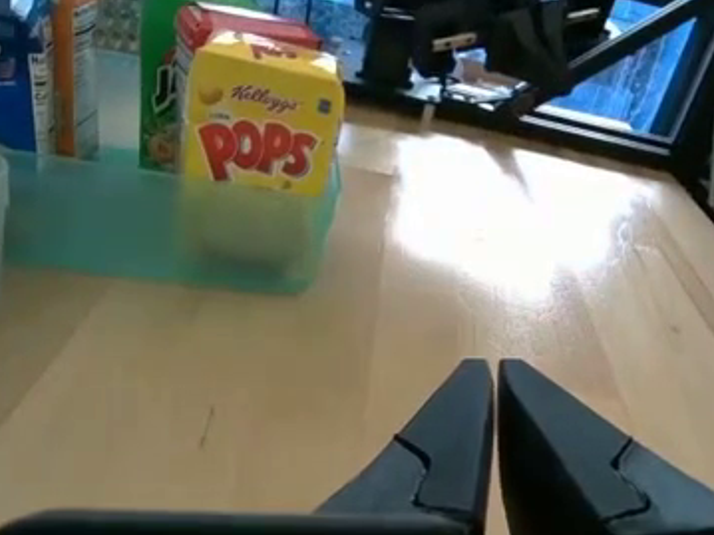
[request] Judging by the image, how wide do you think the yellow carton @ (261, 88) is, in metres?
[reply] ~0.077 metres
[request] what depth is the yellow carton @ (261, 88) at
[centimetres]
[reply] ~31.9 centimetres
